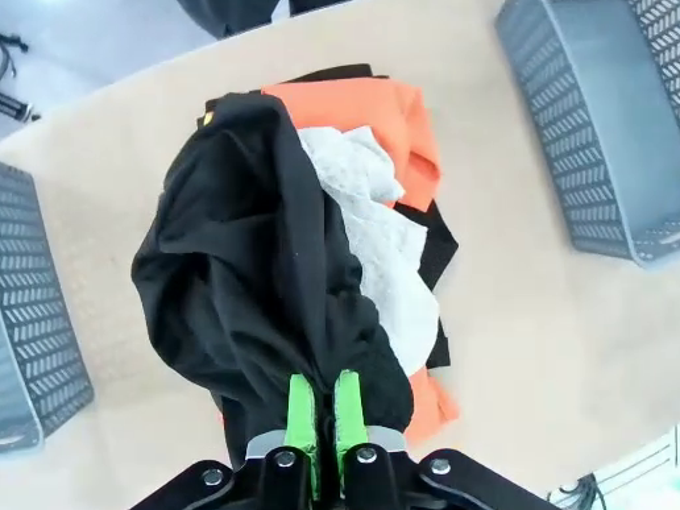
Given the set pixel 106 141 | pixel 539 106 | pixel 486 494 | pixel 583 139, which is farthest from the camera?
pixel 106 141

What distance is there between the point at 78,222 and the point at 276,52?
0.923 feet

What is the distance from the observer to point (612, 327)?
474 mm

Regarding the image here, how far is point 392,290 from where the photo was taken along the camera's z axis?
1.194 ft

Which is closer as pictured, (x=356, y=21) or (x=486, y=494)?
(x=486, y=494)

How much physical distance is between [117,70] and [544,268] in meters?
1.40

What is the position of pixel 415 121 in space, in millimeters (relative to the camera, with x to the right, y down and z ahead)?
(68, -118, 410)

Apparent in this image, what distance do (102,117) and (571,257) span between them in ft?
1.74

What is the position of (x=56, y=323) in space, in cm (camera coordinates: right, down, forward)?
(-29.9, 7.3, 43.7)

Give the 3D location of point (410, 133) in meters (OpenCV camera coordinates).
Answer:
(0.062, -0.107, 0.408)

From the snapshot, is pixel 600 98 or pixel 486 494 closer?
pixel 486 494

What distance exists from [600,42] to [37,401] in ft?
2.31

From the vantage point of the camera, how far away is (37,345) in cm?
39.2

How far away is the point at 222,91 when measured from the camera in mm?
464

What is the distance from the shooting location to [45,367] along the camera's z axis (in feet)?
1.29

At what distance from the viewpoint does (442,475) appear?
98 millimetres

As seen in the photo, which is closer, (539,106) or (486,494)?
(486,494)

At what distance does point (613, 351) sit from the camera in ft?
1.56

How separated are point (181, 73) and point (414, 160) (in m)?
0.26

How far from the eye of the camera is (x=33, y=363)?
0.38 meters

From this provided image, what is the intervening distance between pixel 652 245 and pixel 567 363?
0.524 ft

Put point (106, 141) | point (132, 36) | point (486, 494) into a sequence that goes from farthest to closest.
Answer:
point (132, 36)
point (106, 141)
point (486, 494)

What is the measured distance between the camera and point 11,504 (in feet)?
1.56
